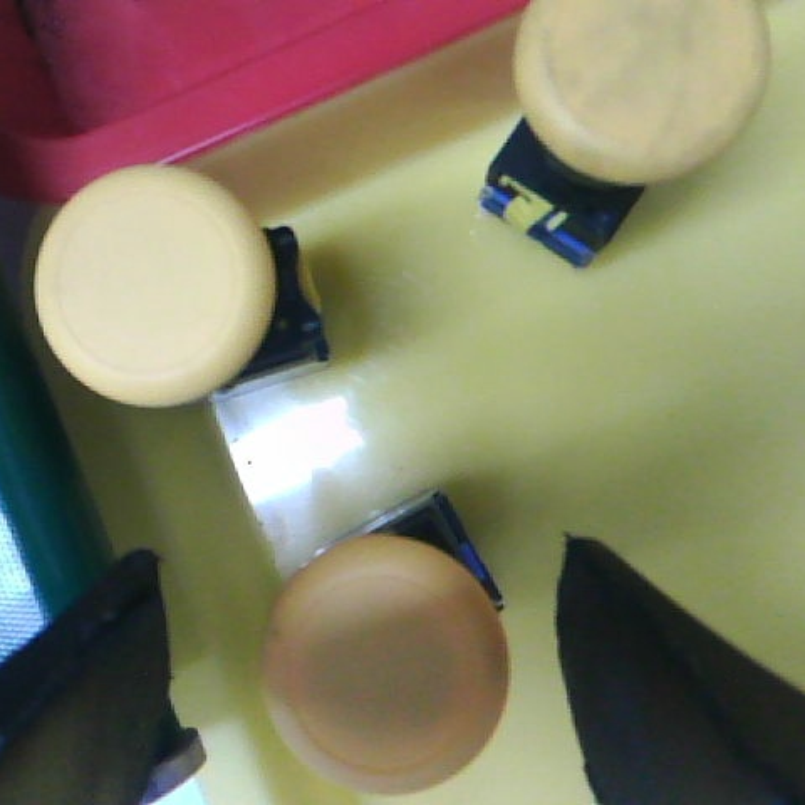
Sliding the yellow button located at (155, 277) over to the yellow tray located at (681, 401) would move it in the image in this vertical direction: down.
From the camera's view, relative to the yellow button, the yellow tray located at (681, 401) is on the right.
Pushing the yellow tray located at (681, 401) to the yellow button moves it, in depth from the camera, closer
